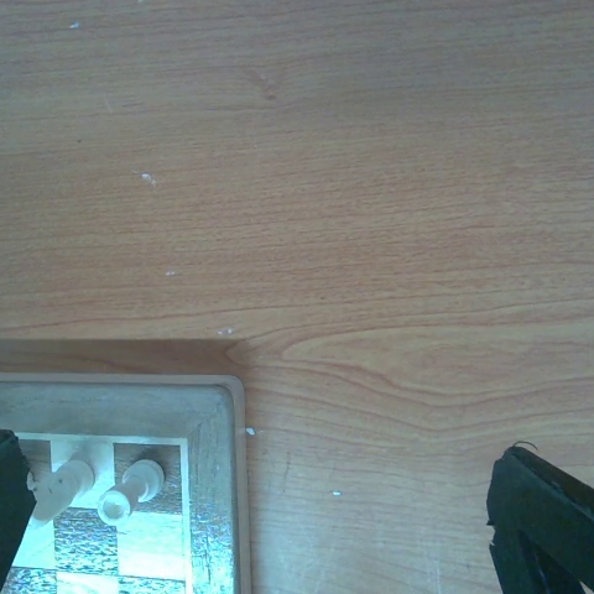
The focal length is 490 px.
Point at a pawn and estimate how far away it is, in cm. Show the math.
Position in the image: (141, 483)
Opposite edges: (103, 520), (158, 465)
Span in the image = √((158 - 103)² + (520 - 465)²) = 78 px
Actual span ≈ 3.2 cm
Depth = focal length · actual span / span in the image = 490 · 3.2 / 78 = 20.1 cm
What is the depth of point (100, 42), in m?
0.233
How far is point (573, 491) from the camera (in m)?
0.071
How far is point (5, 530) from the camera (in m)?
0.086
